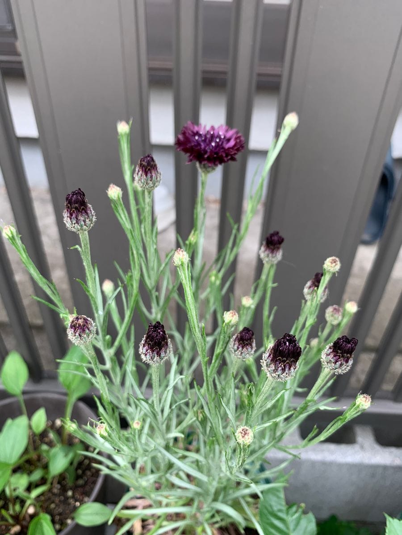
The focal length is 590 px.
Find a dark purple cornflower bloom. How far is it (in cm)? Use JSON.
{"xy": [209, 144], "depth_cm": 32.7}
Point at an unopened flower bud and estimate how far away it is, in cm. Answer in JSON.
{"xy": [282, 358], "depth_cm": 27.0}
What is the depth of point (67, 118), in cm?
38.8
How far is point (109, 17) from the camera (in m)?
0.35
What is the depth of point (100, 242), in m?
0.44
